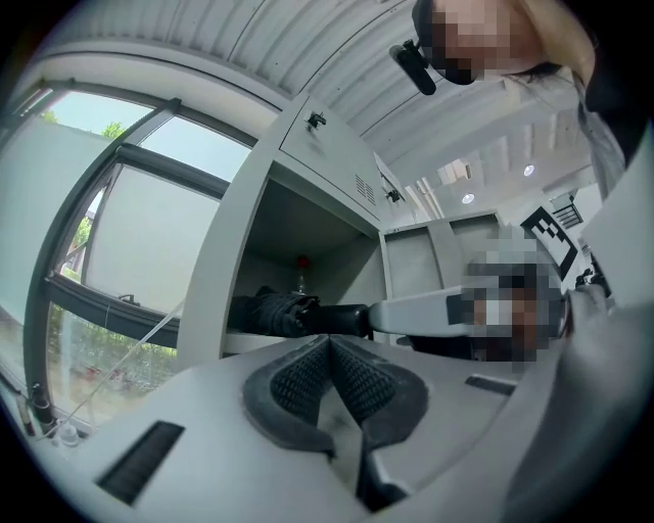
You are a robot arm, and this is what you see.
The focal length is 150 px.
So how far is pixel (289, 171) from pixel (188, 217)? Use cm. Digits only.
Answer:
90.2
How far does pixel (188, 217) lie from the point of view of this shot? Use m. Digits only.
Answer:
0.688
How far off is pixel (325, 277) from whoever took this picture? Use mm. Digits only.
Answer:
453
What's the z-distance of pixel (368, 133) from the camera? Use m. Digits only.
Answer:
1.308
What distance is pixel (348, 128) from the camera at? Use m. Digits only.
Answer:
0.447
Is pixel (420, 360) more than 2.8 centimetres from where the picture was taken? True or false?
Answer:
True
